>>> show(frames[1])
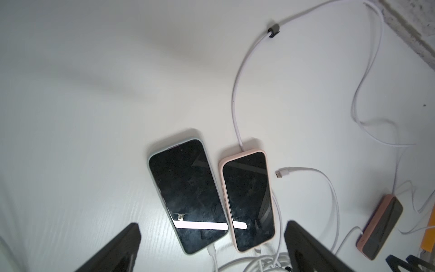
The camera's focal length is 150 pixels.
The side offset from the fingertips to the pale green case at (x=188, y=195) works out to 3.5 cm left.
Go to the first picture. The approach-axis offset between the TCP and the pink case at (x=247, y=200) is 11.0 cm.
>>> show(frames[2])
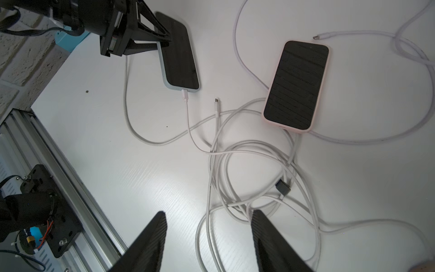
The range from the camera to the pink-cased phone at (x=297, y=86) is 25.7 cm.
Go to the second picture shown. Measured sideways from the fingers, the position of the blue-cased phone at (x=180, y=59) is 6.2 cm left.
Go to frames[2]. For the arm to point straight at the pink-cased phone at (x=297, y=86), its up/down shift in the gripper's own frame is 3.9 cm up.
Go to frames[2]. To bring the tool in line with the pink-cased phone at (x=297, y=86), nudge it right.
